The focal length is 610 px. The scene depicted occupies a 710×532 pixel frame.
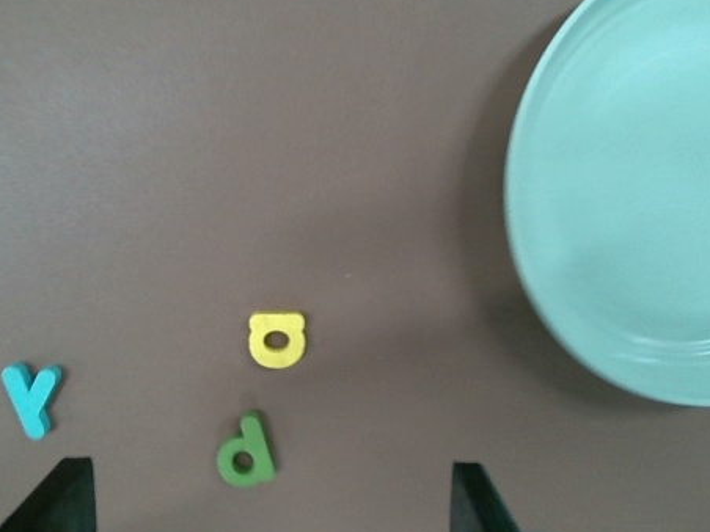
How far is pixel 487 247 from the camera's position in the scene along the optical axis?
0.280 meters

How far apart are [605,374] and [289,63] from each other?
7.51 inches

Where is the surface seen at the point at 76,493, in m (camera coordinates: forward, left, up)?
(0.136, 0.064, -0.052)

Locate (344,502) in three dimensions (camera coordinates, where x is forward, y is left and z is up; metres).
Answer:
(0.294, 0.005, -0.114)

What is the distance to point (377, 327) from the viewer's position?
28.1 centimetres

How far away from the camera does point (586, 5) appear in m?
0.239

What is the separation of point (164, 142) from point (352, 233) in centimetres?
9.1

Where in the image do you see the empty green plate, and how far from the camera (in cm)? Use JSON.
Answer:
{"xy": [676, 159], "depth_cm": 27.7}

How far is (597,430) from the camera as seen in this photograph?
0.988 ft

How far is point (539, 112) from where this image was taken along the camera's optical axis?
261 mm

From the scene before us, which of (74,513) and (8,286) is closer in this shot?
(74,513)

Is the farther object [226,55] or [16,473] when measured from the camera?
[16,473]

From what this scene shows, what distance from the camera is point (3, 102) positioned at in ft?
0.813

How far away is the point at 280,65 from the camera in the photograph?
0.258m

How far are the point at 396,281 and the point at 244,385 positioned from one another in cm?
8.5

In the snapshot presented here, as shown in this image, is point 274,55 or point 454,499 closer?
point 454,499

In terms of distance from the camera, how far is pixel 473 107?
0.269 m

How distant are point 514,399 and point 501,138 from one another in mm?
122
